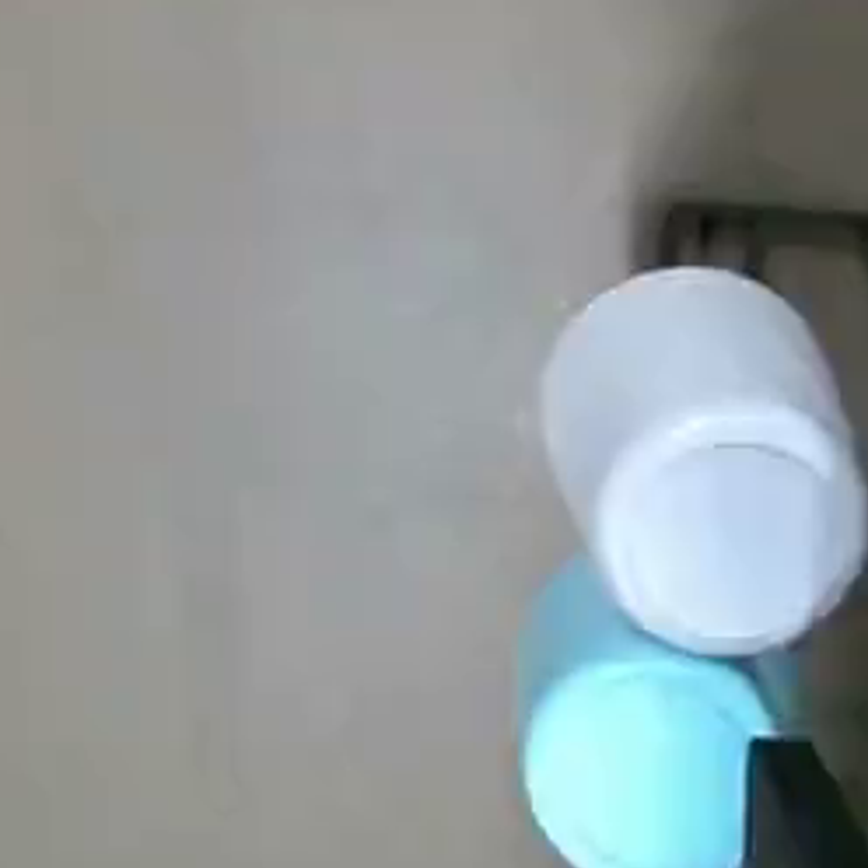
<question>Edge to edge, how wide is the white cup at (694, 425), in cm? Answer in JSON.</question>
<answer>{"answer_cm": 5.9}</answer>
